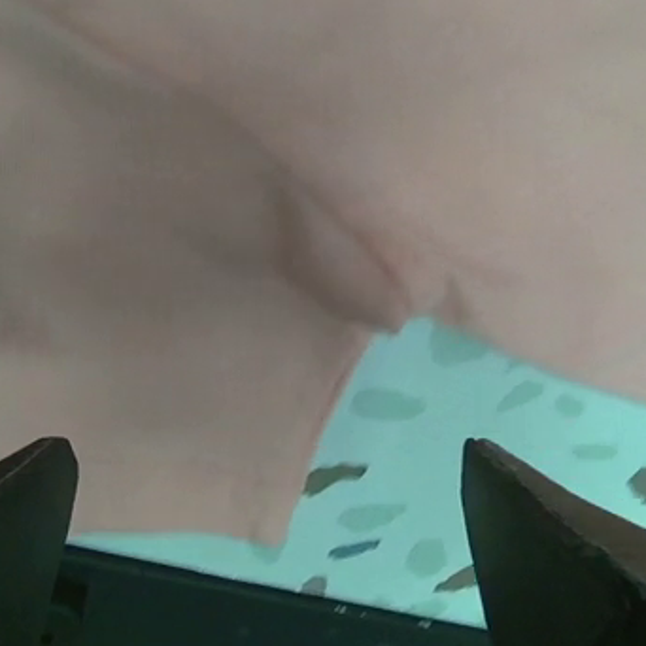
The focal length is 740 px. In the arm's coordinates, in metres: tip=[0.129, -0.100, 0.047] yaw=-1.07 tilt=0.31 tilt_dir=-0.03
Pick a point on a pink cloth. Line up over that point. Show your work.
Pink cloth: pixel (89, 159)
Spot straight below the gripper: (244, 341)
Error right in the picture ≈ -0.030 m
Error up in the picture ≈ 0.049 m
Picture right, in the arm's axes = (cos(yaw), sin(yaw)) = (cos(-1.07), sin(-1.07)) = (0.480, -0.877)
Picture up, in the arm's axes = (-sin(yaw), cos(yaw)) = (0.877, 0.480)
Move = error right · picture right + error up · picture up = -0.030 · (0.480, -0.877) + 0.049 · (0.877, 0.480) = (0.029, 0.050) m
New position = tip + move = (0.129, -0.100) + (0.029, 0.050) = (0.158, -0.050) m
Length of the move = √(0.029² + 0.050²) = 0.058 m
Lined up to begin with (within 0.02 m)? 0.058 ≥ 0.02, so no
